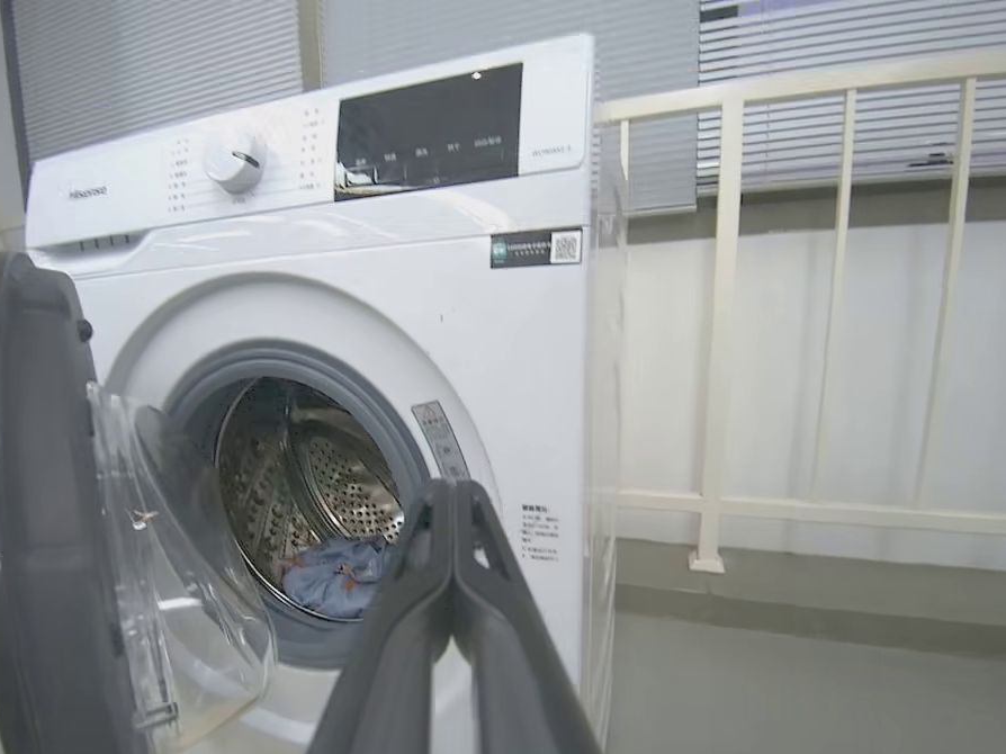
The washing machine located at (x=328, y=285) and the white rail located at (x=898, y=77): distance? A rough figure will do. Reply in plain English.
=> The Euclidean distance from the washing machine located at (x=328, y=285) to the white rail located at (x=898, y=77) measures 101 cm.
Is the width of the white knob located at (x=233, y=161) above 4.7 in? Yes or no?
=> no
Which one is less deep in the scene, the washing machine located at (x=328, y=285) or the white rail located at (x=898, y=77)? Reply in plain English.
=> Comparing the washing machine located at (x=328, y=285) and the white rail located at (x=898, y=77), the smaller distance from the camera belongs to the washing machine.
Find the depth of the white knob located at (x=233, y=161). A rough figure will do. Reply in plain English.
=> The white knob located at (x=233, y=161) sits 43 cm from the camera.
